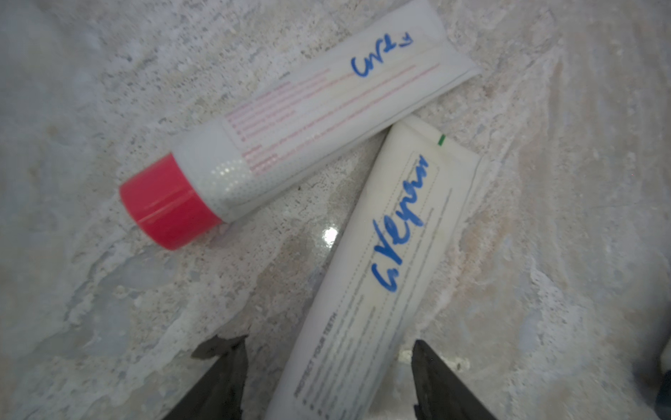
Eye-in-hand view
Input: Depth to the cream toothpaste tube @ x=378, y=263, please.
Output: I'd estimate 9.7cm.
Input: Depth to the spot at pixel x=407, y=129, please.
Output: I'd estimate 10.9cm.
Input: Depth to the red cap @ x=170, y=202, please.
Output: I'd estimate 7.8cm.
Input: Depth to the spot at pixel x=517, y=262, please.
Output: I'd estimate 11.6cm.
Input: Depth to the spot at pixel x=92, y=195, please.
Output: I'd estimate 9.5cm.
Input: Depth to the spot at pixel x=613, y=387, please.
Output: I'd estimate 11.5cm.
